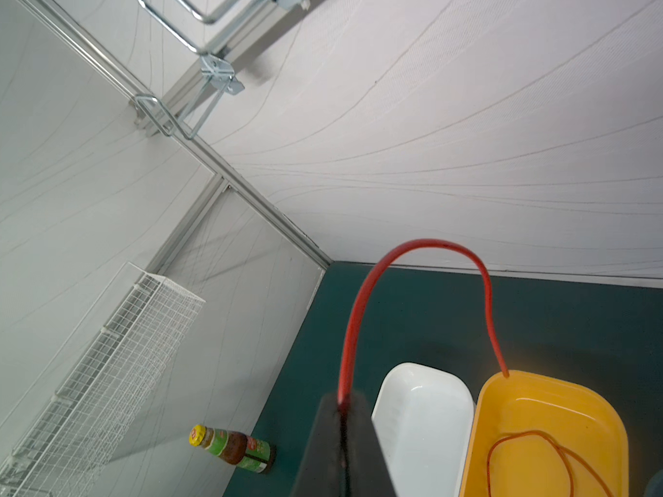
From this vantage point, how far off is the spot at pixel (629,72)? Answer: 11 inches, roughly.
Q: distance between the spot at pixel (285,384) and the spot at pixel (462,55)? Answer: 30 inches or so.
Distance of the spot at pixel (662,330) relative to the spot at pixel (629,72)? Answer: About 14 inches.
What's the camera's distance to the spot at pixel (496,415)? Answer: Somewhere near 19 inches.
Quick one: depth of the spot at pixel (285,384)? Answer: 33 inches or so.
